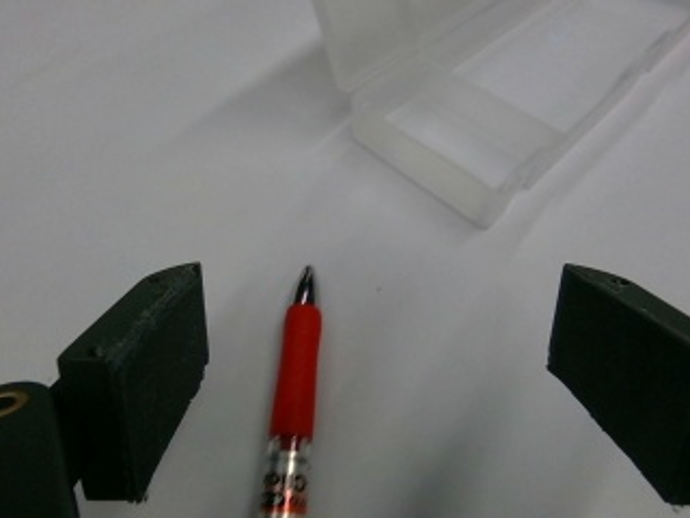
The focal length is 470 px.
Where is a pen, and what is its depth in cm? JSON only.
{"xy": [285, 480], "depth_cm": 11.8}
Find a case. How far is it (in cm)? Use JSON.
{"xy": [481, 80], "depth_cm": 22.3}
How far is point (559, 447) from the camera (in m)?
0.132
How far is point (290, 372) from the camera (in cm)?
13.4
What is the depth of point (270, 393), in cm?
14.1
